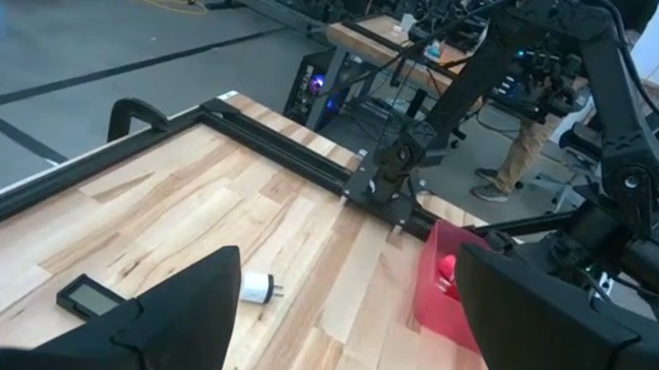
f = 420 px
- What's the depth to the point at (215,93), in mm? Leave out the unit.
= 3060
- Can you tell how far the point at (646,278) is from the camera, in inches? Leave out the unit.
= 18.6
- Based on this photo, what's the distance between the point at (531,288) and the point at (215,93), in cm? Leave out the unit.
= 318.8
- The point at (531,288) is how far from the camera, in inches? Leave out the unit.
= 3.1
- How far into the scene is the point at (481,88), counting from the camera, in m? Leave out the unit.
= 0.611
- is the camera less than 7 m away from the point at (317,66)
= yes
